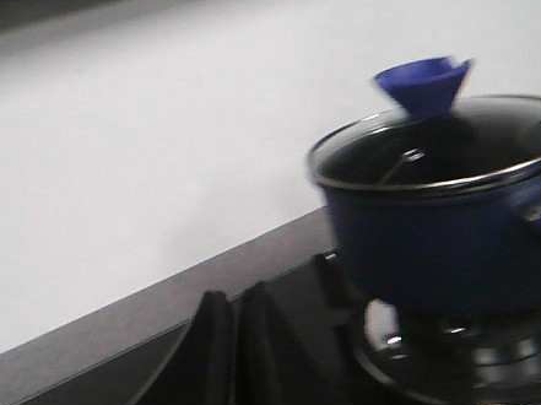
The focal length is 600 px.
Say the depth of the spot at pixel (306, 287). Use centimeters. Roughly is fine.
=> Roughly 54 cm from the viewpoint.
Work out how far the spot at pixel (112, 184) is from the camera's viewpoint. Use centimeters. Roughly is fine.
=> Somewhere near 56 cm.
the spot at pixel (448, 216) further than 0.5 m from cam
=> no
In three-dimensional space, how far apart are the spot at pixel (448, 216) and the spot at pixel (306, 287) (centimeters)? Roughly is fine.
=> I get 23 cm.
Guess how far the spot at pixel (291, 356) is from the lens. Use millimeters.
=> Approximately 85 mm.
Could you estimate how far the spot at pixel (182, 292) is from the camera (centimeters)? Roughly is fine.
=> Roughly 58 cm.
